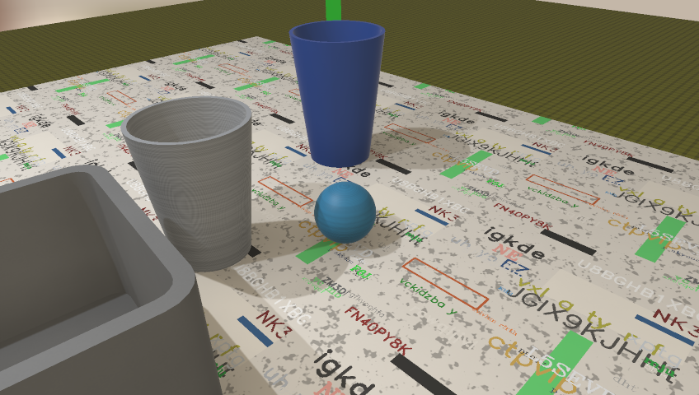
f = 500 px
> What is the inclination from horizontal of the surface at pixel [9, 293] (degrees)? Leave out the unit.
90
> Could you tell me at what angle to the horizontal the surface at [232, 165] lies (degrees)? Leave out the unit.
83
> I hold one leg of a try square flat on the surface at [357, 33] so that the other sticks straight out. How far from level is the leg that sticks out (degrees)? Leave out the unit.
6
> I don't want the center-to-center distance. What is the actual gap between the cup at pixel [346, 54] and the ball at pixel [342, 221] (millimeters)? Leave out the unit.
82
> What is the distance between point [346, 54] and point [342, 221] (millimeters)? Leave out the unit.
139
